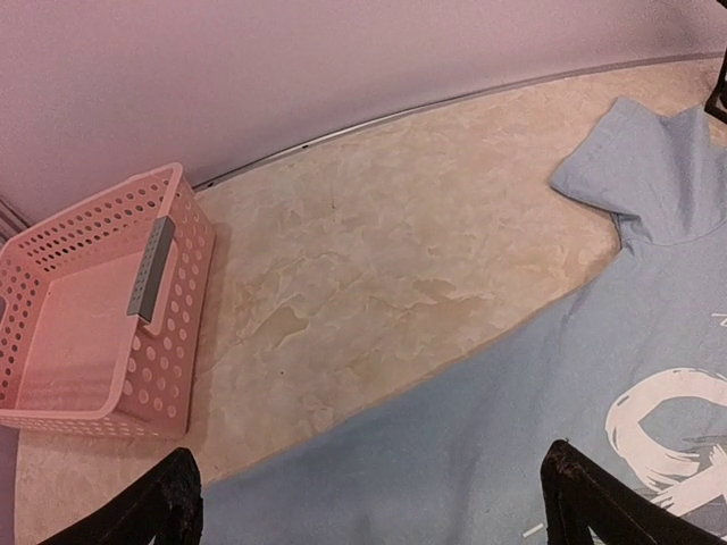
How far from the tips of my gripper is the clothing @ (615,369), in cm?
around 18.4cm
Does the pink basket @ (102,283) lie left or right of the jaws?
left
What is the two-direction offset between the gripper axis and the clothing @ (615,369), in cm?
right 14.9cm, down 5.4cm
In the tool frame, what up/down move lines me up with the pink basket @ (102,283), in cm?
down 8.3cm
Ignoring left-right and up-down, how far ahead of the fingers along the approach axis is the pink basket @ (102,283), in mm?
around 263mm
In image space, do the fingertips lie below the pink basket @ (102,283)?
yes
